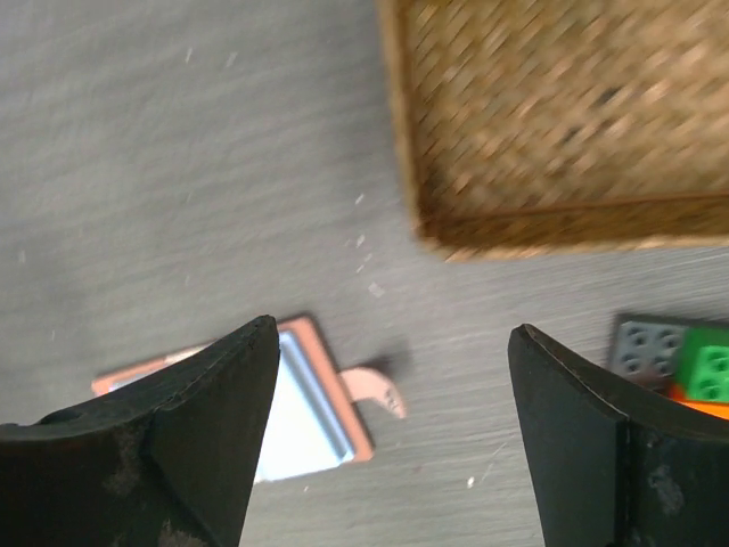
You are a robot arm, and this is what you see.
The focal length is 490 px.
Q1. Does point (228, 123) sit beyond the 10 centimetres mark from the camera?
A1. yes

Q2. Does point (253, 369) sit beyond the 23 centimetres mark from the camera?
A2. no

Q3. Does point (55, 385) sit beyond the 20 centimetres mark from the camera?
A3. yes

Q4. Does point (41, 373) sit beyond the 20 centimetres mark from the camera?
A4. yes

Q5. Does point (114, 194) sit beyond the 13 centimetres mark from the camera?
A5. yes

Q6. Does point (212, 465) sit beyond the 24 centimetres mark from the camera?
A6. no

